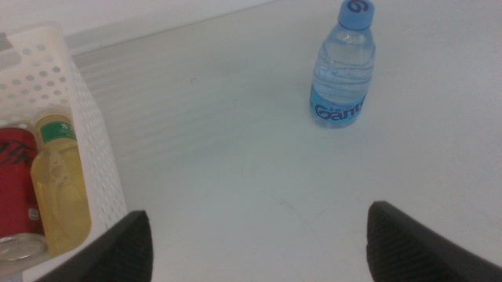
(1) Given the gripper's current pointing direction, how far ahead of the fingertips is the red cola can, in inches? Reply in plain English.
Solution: Measured along the approach axis, the fingertips are short of the red cola can by 8.3 inches.
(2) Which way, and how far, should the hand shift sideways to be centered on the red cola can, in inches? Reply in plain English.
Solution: The lateral move that lines the hand up with the red cola can is 9.2 inches left.
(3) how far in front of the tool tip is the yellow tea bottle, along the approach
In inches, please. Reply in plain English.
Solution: The approach-axis offset between the TCP and the yellow tea bottle is 8.2 inches.
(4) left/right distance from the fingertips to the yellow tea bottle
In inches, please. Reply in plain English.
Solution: The horizontal offset in the image from the tool tip to the yellow tea bottle is 7.5 inches left.
